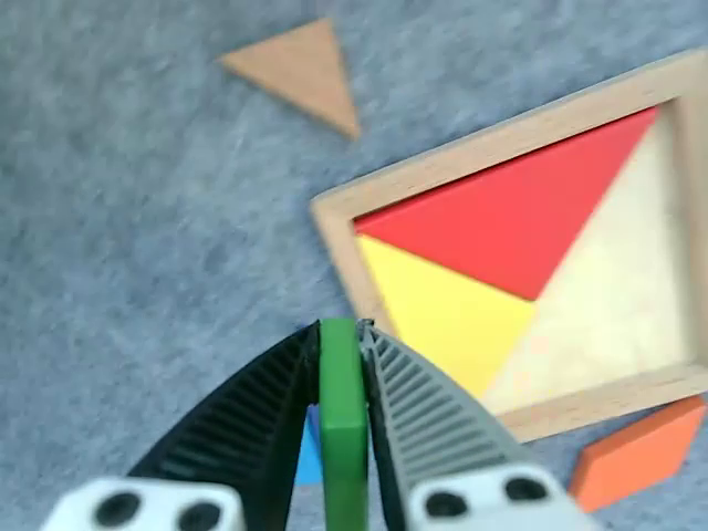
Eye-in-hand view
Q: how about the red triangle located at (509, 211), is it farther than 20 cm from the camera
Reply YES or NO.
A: NO.
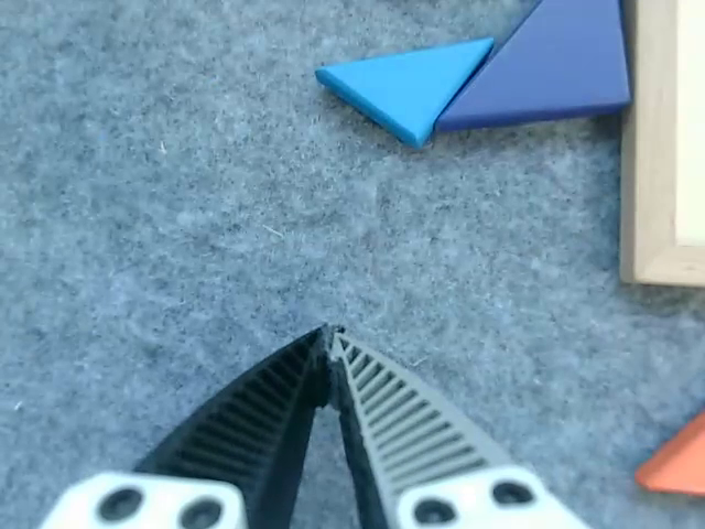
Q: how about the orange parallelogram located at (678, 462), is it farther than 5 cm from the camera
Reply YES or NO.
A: YES.
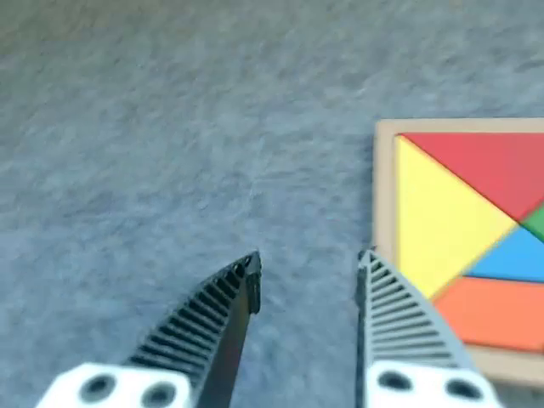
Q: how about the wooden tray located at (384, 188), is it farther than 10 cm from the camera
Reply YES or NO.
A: YES.
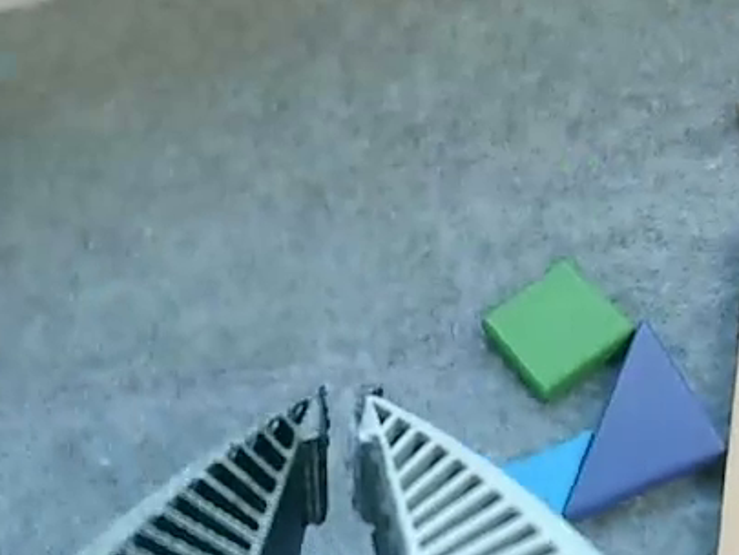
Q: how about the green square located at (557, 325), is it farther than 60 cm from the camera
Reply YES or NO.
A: NO.
